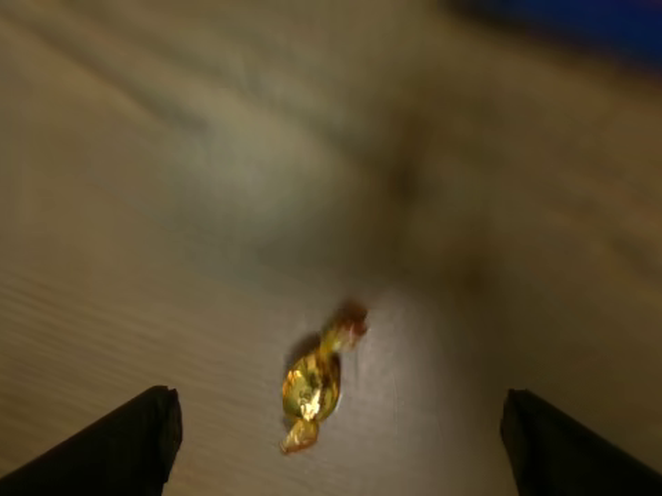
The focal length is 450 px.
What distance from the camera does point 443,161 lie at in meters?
0.159

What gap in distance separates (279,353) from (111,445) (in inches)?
4.14

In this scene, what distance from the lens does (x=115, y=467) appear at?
7.0 cm

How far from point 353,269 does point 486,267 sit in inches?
1.92

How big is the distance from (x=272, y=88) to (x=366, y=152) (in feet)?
0.131

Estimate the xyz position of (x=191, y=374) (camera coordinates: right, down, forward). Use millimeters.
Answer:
(-56, 50, 181)

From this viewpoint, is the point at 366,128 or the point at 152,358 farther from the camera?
the point at 152,358

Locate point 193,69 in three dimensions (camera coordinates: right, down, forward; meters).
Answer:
(-0.048, -0.063, 0.162)

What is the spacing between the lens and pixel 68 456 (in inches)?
2.74

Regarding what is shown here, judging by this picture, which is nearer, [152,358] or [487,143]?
[487,143]

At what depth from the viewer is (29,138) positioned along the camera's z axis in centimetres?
17.1

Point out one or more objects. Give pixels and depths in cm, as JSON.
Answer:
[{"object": "candy", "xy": [312, 383], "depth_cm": 16.6}]

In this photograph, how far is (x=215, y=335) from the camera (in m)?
0.177

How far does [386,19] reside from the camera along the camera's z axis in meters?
0.153

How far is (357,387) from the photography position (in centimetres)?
17.6

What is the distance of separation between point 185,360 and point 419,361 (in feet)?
0.302

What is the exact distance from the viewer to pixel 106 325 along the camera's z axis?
0.181 meters
